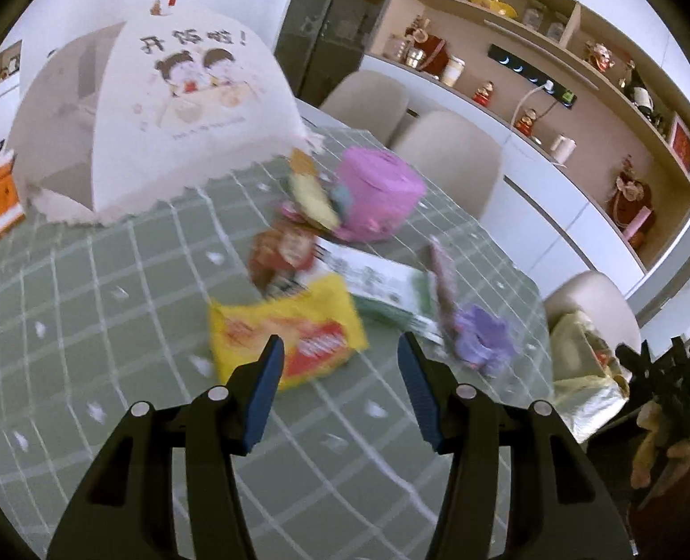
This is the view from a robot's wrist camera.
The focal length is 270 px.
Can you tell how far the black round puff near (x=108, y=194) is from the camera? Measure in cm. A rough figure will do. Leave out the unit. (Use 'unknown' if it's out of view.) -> unknown
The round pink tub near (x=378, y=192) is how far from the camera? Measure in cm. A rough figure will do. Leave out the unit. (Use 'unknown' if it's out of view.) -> 25
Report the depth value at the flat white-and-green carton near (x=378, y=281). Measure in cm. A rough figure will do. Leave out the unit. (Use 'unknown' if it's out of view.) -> 25
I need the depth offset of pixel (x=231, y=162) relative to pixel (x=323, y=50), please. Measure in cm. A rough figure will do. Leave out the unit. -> -86
